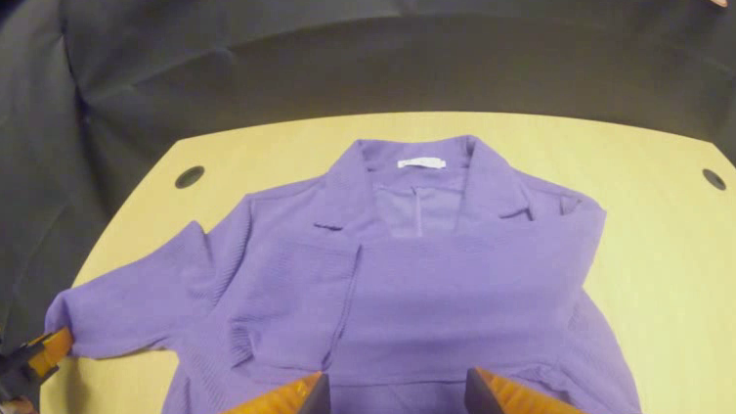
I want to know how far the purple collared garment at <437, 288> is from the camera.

23.2 cm

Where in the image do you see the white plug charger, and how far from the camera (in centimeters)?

I don't see a white plug charger.

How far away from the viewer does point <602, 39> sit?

30.7 cm

